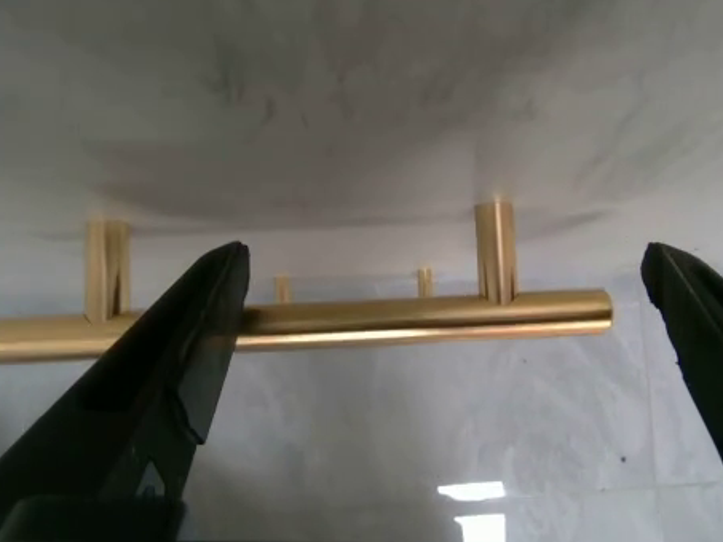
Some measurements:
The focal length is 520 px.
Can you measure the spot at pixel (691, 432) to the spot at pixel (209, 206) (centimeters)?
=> ~58.9 cm
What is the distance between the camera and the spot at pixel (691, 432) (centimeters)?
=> ~54.3 cm
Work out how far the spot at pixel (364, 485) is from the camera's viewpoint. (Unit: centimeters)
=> ~54.8 cm
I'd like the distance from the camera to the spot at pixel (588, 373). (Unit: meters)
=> ~0.541 m
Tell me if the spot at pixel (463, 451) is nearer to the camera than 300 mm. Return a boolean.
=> False
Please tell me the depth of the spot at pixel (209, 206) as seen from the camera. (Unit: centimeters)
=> ~17.4 cm
